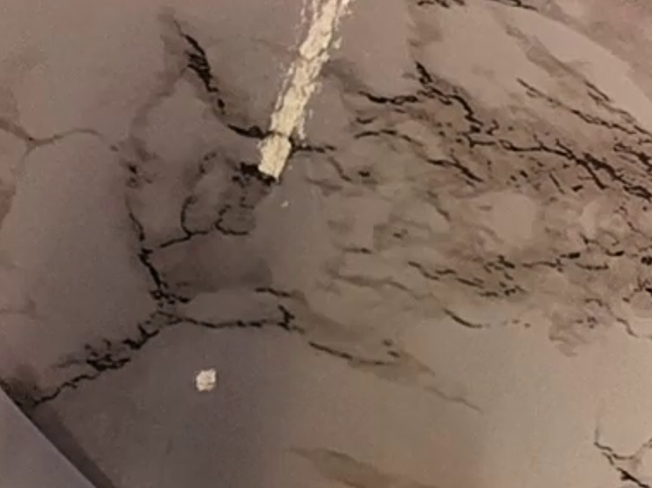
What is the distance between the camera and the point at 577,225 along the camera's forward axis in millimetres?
105

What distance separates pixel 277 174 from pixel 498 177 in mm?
39

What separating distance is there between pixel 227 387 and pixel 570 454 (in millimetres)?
71

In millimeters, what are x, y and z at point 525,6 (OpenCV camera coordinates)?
(37, -47, 102)

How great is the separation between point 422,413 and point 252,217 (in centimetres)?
4.6

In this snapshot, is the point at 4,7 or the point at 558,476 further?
the point at 558,476

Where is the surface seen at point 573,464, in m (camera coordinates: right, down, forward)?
(0.051, 0.046, 0.108)

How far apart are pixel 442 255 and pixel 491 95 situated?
0.031 metres

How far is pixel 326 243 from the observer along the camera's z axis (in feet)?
0.318

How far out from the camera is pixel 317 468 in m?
0.098

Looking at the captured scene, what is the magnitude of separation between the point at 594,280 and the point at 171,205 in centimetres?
8.1

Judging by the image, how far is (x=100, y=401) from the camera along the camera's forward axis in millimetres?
91

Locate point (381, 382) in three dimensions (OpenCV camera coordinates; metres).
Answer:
(0.009, 0.024, 0.100)

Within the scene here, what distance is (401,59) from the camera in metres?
0.098

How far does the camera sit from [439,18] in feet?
0.324

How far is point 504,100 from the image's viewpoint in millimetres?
101

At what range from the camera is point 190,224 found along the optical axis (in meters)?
0.093

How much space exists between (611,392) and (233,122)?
0.092 meters

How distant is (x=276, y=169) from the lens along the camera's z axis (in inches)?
3.74
